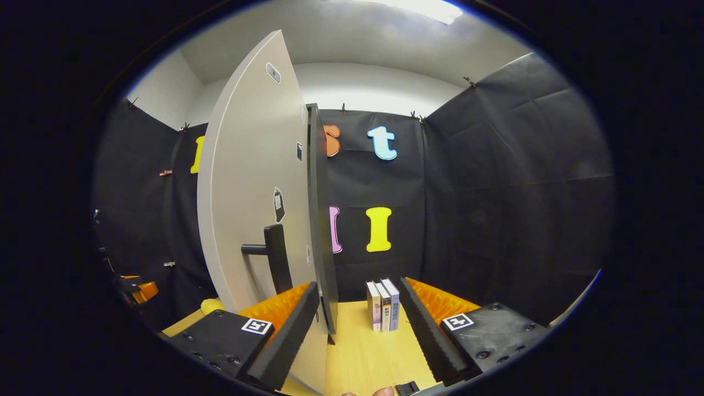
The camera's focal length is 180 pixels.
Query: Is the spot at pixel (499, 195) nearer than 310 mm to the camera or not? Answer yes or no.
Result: no
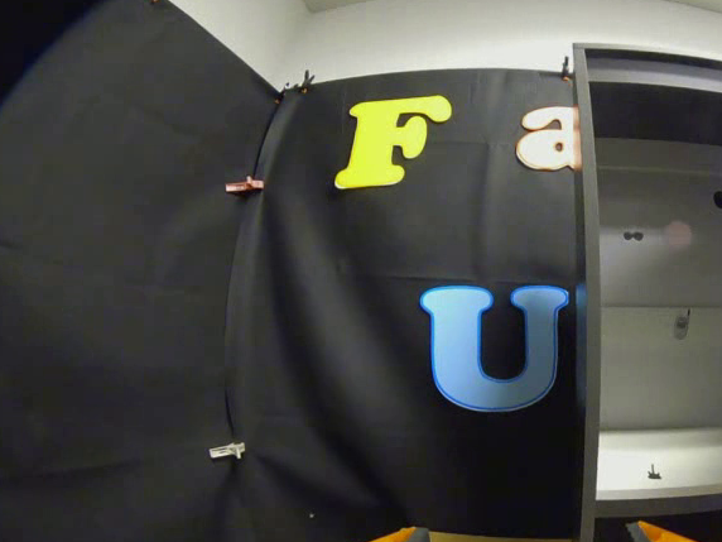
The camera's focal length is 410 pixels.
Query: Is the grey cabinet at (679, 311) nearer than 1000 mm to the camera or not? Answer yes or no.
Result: yes
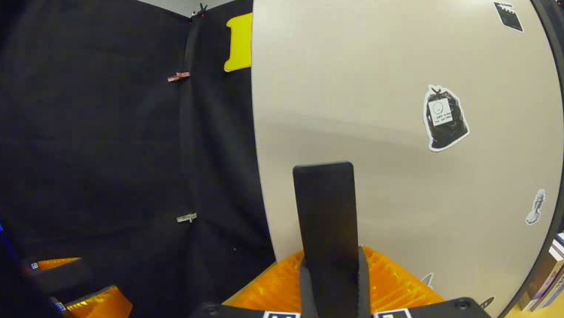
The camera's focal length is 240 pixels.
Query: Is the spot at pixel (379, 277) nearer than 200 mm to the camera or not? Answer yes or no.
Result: yes
